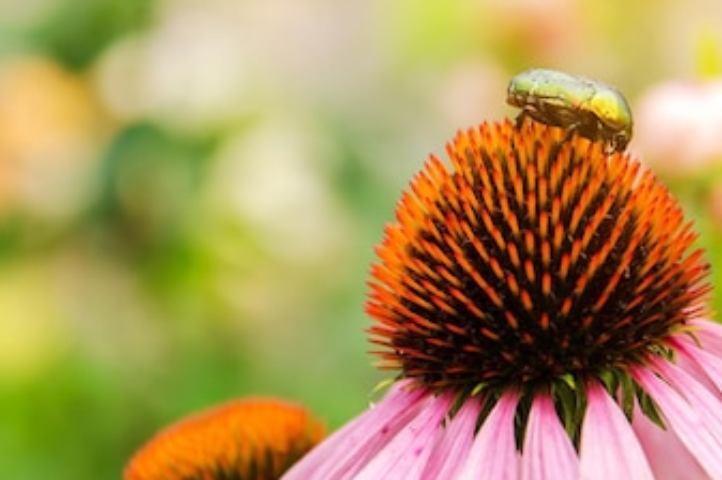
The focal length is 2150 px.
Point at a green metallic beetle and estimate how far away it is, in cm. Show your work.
Pixel: (573, 106)
Opposite edges: (510, 82), (630, 127)
Size in pixels = sqrt((630 - 510)^2 + (127 - 82)^2) = 128 px
Real size: about 1.5 cm
Distance = focal length * real size / size in pixels = 2150 * 1.5 / 128 = 25.2 cm
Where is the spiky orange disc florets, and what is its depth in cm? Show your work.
Pixel: (530, 266)
Opposite edges: (371, 288), (693, 236)
Size in pixels = sqrt((693 - 371)^2 + (288 - 236)^2) = 326 px
Real size: about 3.9 cm
Distance = focal length * real size / size in pixels = 2150 * 3.9 / 326 = 25.7 cm
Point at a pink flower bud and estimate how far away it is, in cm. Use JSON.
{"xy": [699, 127], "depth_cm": 31.3}
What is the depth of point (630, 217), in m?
0.26
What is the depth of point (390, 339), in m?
0.26
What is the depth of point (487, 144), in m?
0.27
